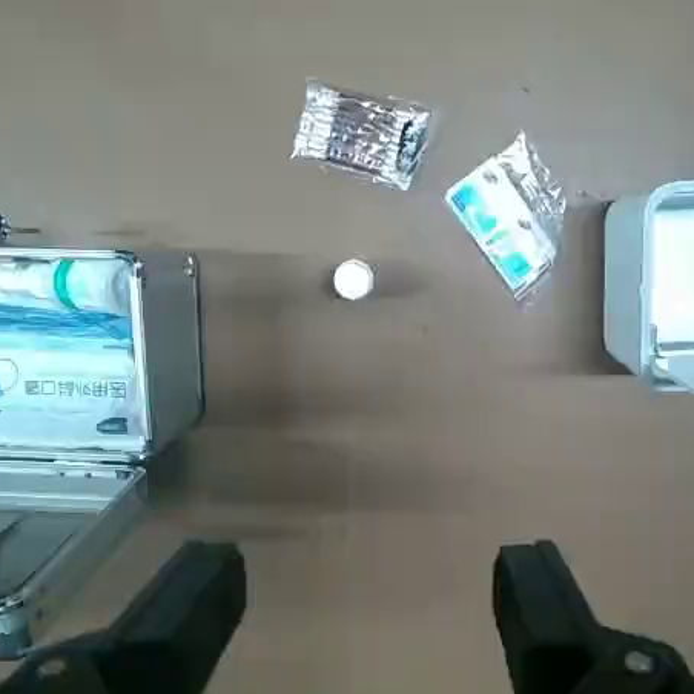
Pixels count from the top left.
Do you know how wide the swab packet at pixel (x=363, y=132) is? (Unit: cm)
Around 6.6 cm across.
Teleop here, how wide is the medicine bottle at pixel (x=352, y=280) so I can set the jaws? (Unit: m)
I'd say 0.032 m.
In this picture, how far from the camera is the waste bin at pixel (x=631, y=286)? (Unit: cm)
I'd say 44.4 cm.
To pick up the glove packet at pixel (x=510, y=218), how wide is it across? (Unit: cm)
8.8 cm or so.
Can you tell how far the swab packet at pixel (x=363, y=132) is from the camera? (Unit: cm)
Estimated at 50.9 cm.
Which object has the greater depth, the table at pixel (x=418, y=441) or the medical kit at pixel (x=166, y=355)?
The table is more distant.
